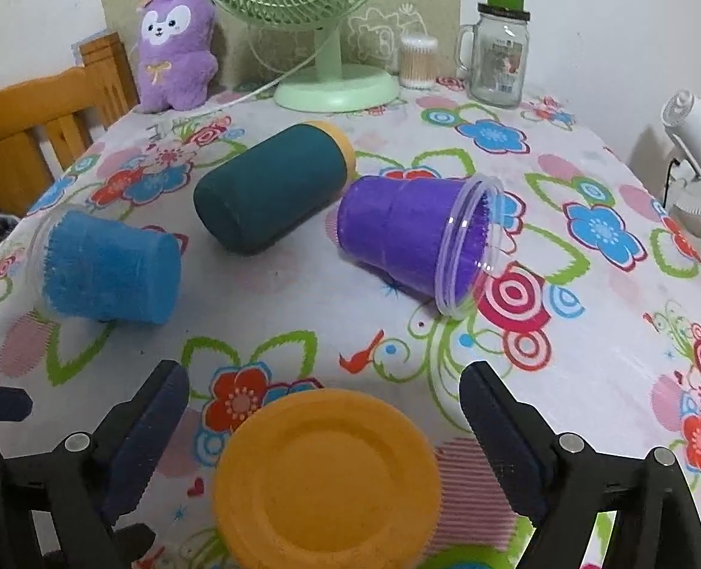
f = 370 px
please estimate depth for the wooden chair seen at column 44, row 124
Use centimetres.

50.4

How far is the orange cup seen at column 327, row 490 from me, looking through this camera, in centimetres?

7.6

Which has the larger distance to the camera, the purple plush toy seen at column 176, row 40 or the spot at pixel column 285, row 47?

spot at pixel column 285, row 47

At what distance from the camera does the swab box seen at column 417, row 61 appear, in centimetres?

45.0

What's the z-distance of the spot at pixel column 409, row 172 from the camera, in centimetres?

31.3

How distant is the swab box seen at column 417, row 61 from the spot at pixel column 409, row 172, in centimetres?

26.0

